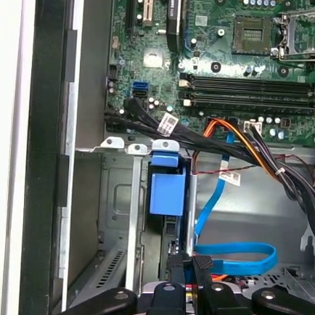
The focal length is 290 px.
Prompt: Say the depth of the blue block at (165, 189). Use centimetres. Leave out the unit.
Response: 18.6

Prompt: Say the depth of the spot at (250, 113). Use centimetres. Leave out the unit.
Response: 31.2

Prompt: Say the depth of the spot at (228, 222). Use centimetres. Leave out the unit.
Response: 34.1

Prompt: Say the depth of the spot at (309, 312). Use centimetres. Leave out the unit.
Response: 9.6

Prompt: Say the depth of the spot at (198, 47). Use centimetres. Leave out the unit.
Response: 32.3

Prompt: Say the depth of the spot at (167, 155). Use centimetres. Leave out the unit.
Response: 18.3

